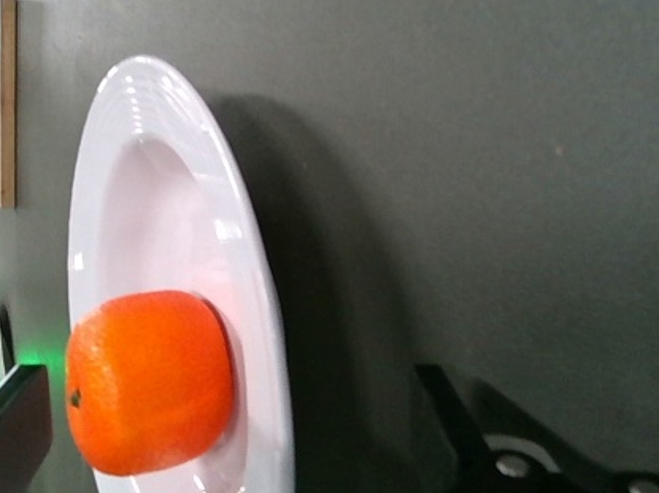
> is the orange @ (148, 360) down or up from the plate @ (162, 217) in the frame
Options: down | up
down
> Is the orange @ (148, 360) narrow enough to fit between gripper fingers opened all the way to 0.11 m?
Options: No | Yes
Yes
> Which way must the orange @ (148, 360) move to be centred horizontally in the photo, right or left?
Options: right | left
right
